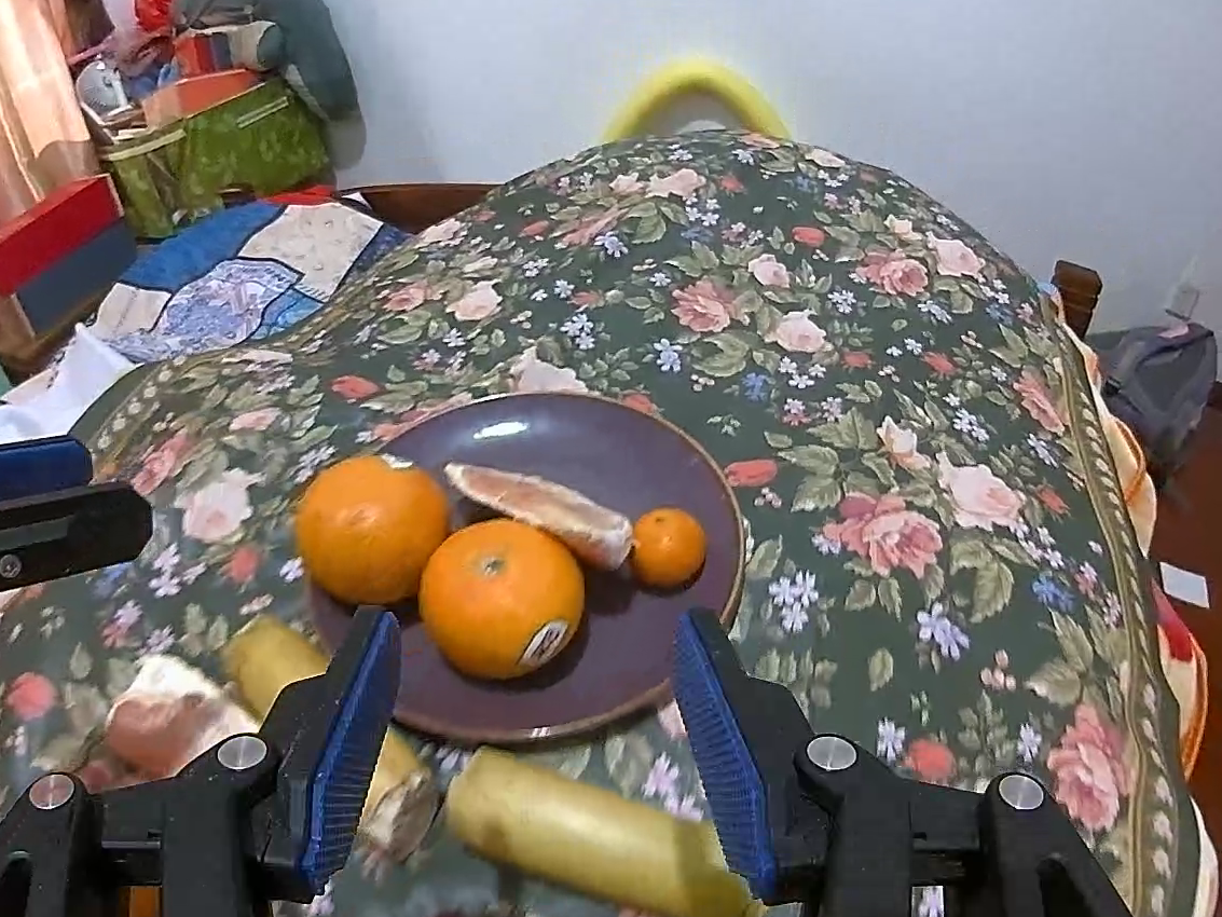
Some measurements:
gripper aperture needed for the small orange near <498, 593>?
~6.0 cm
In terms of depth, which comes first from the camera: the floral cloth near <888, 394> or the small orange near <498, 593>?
the small orange
